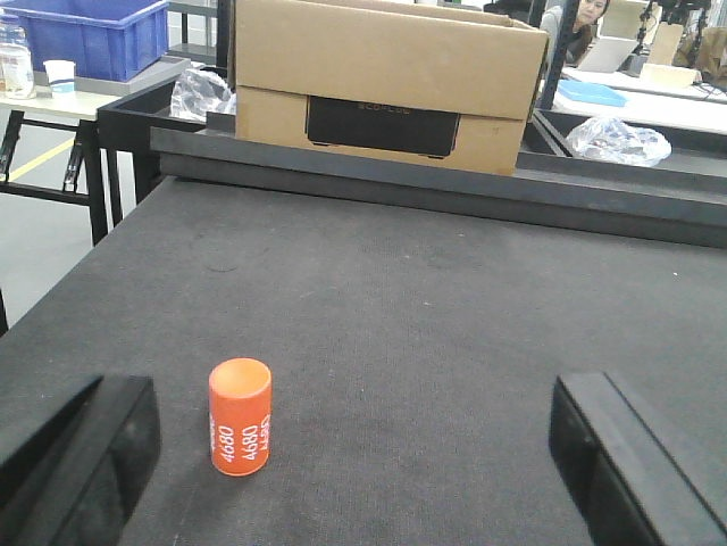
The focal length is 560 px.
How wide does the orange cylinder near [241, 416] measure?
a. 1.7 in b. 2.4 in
a
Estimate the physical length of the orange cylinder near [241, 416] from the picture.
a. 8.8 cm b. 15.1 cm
a
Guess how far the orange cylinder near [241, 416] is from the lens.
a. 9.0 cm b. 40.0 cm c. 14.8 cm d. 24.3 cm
b
